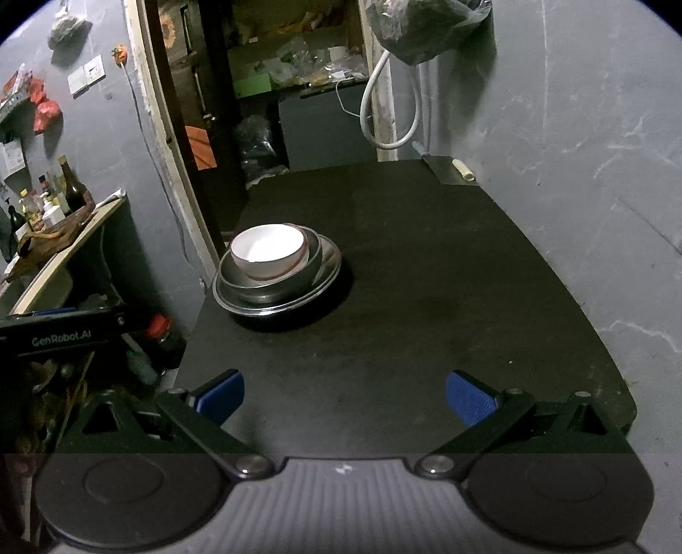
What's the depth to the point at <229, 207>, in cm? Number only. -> 178.7
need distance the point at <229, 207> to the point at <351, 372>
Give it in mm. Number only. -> 1767
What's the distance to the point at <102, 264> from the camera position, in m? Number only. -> 0.948
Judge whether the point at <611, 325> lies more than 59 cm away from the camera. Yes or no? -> No.
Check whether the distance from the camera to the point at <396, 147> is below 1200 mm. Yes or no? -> Yes.
